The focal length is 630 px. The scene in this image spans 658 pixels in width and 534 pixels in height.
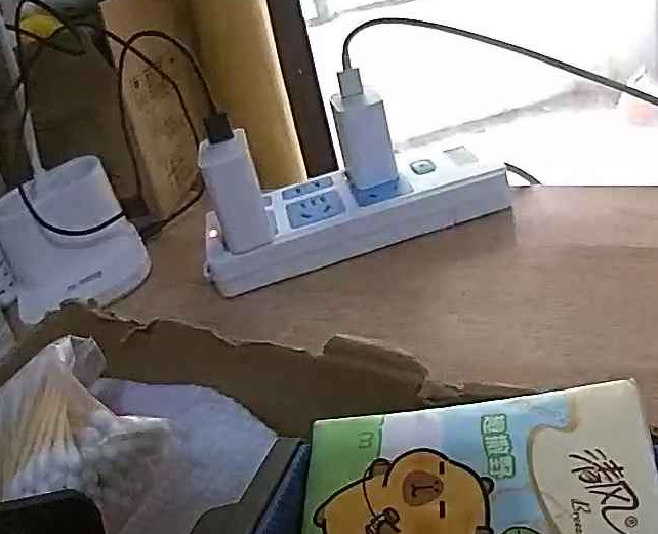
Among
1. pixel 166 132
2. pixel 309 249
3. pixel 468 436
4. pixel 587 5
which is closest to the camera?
pixel 468 436

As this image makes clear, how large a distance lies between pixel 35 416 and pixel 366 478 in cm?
11.6

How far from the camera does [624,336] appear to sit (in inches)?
10.32

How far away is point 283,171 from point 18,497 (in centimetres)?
46.9

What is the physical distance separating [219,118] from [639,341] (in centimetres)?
25.3

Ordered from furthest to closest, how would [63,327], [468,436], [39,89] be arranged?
[39,89], [63,327], [468,436]

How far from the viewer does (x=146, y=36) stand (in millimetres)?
456

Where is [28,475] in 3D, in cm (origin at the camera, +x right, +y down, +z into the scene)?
(-8.4, 5.3, 15.0)

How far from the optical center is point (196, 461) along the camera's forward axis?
21.6 cm

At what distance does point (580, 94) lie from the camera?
6.539 ft

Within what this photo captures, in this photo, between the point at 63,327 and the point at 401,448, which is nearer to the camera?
the point at 401,448

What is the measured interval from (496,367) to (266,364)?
114 millimetres

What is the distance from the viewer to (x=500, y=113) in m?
2.068

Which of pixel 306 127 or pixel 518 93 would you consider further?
pixel 518 93

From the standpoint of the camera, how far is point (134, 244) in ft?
1.439

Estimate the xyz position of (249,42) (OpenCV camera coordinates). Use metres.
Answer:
(-0.075, -0.192, 0.523)

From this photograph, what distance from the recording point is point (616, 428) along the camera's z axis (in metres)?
0.099

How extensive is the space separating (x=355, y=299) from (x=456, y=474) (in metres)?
0.243

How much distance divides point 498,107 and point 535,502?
2120 mm

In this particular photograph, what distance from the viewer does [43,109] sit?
0.426 meters

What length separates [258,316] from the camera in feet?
1.171

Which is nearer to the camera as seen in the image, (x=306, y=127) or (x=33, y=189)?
(x=33, y=189)

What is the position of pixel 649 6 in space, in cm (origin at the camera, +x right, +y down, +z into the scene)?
(86.7, -75.5, 151.2)
